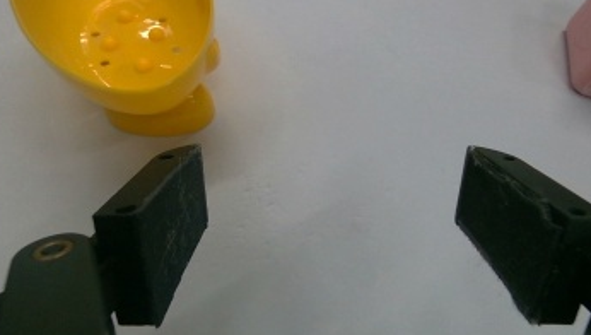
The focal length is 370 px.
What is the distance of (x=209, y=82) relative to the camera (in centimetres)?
20.3

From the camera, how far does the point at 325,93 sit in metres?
0.209

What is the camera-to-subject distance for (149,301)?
0.251ft

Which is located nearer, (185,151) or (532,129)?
(185,151)

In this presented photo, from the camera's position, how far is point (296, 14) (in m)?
0.245

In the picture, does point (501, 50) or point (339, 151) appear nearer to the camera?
point (339, 151)

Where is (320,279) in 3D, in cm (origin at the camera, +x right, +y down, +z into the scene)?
(1.0, 4.6, 15.0)

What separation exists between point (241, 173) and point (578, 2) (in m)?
0.315

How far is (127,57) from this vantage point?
0.176 metres

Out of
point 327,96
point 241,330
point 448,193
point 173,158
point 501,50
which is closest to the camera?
point 173,158

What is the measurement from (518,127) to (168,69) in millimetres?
194

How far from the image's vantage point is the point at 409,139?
0.197 meters

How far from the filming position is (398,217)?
0.170 meters

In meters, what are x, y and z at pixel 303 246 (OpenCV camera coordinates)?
(0.003, 0.034, 0.157)

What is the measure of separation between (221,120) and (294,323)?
104 millimetres

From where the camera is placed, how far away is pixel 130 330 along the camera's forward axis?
0.437ft

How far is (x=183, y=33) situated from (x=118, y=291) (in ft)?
0.470

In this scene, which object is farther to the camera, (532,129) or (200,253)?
(532,129)

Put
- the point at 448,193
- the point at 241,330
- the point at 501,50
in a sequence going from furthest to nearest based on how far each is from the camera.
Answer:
the point at 501,50 > the point at 448,193 > the point at 241,330

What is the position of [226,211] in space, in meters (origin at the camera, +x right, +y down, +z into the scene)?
(-0.030, 0.019, 0.163)

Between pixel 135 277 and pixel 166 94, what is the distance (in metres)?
0.080

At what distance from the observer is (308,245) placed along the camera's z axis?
0.518 ft
